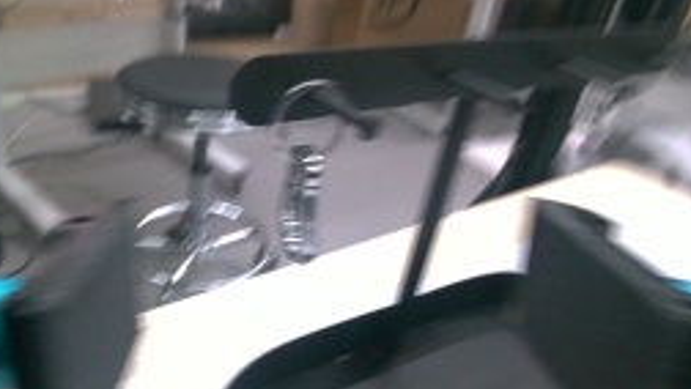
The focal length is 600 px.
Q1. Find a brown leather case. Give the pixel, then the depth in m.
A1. No brown leather case in this image

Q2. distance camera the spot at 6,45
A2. 1.46 metres

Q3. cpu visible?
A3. No

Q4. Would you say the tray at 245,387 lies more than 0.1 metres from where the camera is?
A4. Yes

